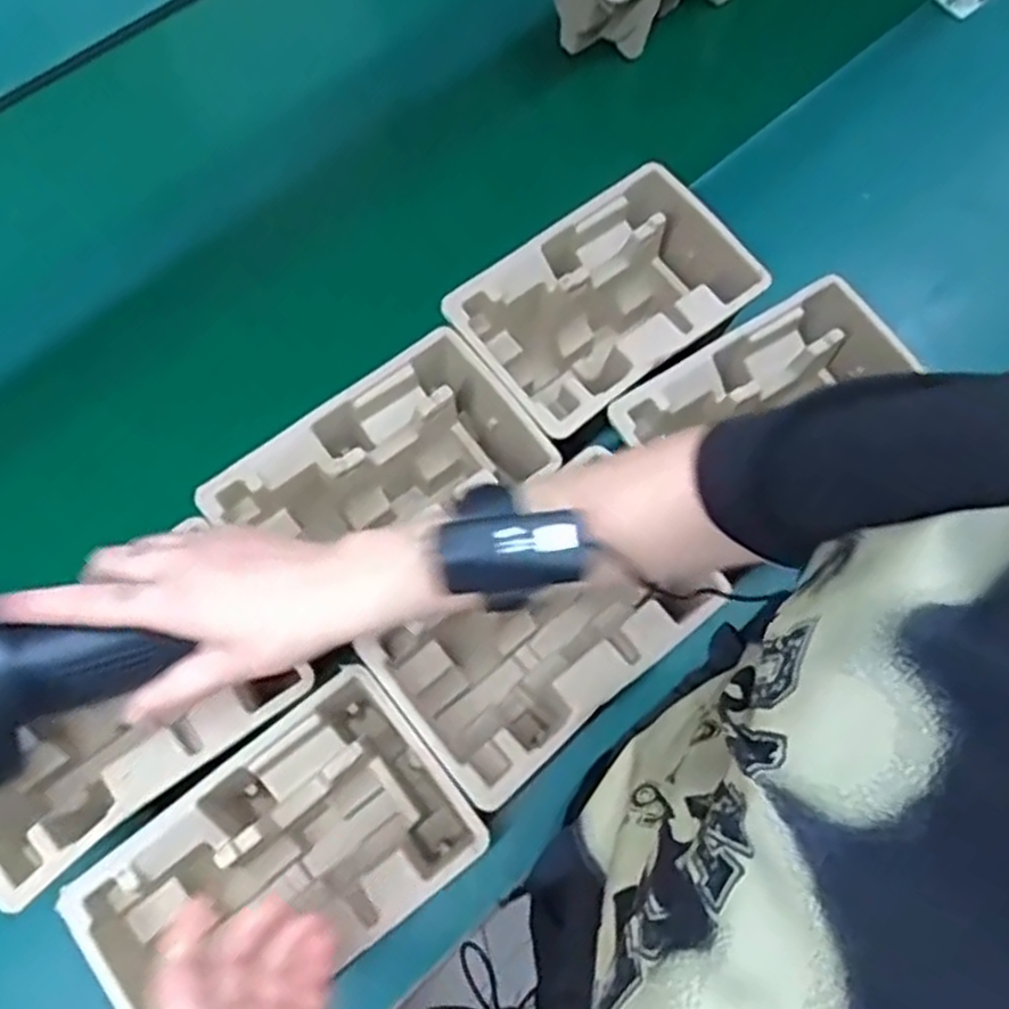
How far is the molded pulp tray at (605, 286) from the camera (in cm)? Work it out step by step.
Opposite edges: (494, 372), (711, 211)
Real span: about 22.1 cm
Span in the image = sqrt((711 - 494)^2 + (372 - 211)^2) = 270 px
Focal length: about 850 px
Distance = focal length * real span / span in the image = 850 * 22.1 / 270 = 69.6 cm
